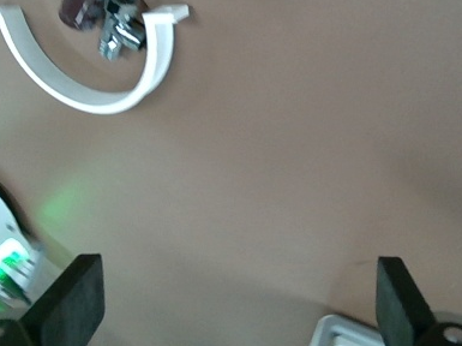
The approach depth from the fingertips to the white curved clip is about ten inches.
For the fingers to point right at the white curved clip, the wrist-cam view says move up.
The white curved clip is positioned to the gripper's left.
